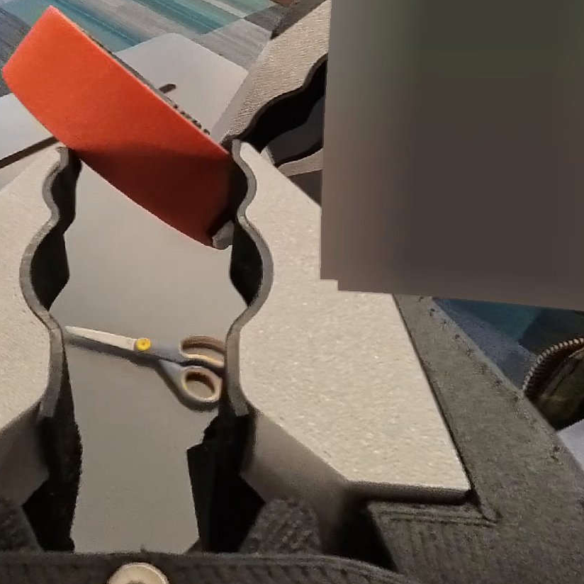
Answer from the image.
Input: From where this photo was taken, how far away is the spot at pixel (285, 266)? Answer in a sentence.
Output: Seen from the camera, the spot at pixel (285, 266) lies at a depth of 9.6 cm.
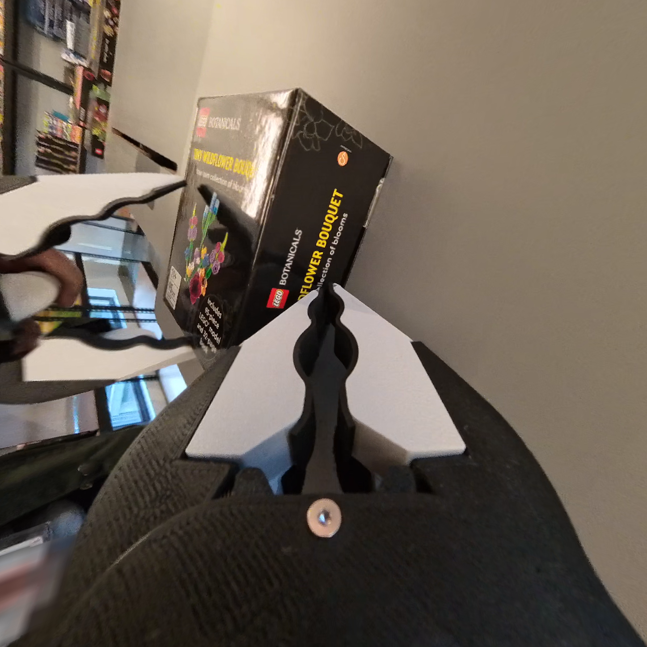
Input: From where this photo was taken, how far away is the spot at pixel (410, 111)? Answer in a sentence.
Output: Seen from the camera, the spot at pixel (410, 111) lies at a depth of 13.7 cm.
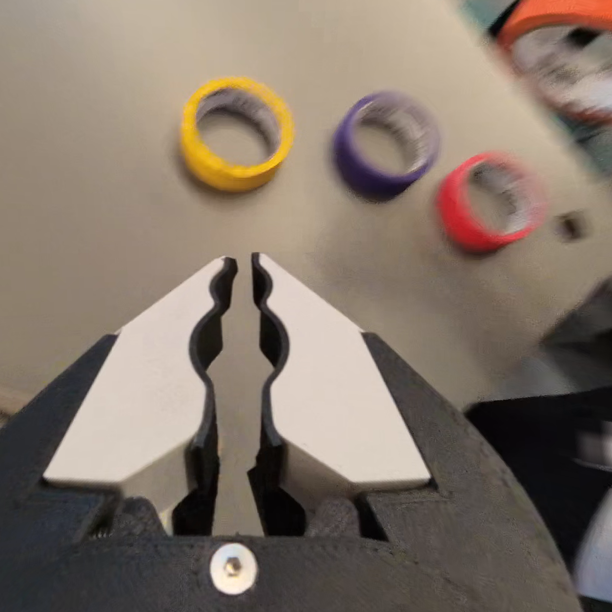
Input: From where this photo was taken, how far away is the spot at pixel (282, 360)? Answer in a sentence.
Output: Seen from the camera, the spot at pixel (282, 360) lies at a depth of 9.1 cm.
